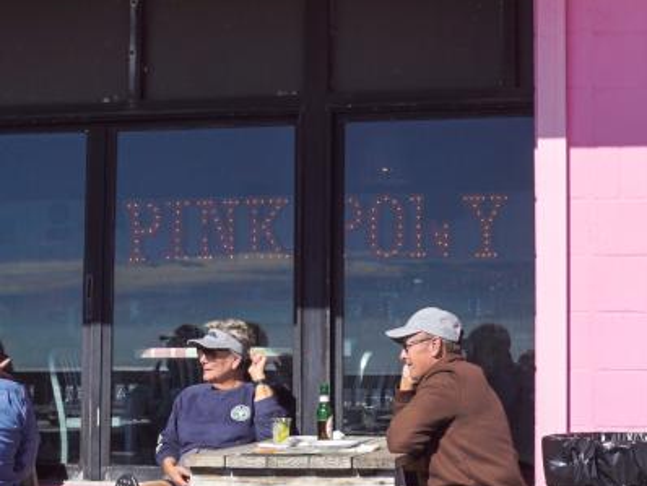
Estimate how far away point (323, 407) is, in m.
4.844
